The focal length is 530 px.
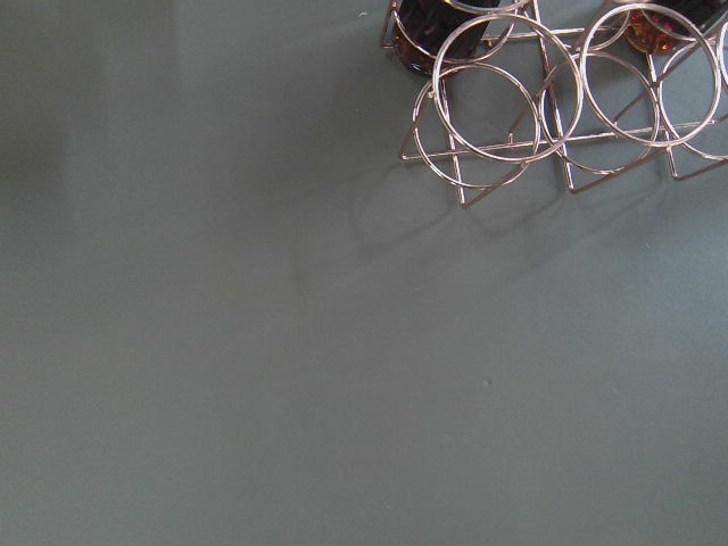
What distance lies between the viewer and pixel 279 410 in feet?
1.237

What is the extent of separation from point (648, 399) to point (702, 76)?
273 millimetres

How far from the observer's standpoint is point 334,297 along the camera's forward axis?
0.389 metres

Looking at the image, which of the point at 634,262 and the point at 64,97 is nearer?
the point at 64,97

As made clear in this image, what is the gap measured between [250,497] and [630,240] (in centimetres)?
34.6

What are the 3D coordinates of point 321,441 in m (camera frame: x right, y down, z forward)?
(-0.031, 0.118, 0.378)

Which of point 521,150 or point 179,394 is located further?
point 521,150

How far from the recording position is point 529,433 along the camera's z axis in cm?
39.4

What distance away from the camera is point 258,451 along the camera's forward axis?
372 millimetres

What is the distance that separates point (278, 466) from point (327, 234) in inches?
6.68

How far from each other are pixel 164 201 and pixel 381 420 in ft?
0.732

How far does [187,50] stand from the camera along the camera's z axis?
1.302 ft

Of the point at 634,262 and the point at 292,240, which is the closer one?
the point at 292,240

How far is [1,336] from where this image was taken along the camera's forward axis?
0.362 metres

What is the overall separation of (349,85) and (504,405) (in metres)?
0.269

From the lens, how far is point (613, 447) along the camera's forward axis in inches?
15.72

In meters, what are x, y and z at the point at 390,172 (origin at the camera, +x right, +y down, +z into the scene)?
(0.020, -0.079, 0.404)

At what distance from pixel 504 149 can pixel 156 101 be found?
0.266 metres

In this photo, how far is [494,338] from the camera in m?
0.399

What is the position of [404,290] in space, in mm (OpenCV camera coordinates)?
(30, 11, 395)

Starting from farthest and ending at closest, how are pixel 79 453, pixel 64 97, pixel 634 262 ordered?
pixel 634 262 > pixel 64 97 > pixel 79 453

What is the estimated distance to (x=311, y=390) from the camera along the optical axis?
0.381 metres

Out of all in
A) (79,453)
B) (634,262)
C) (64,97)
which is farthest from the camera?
(634,262)
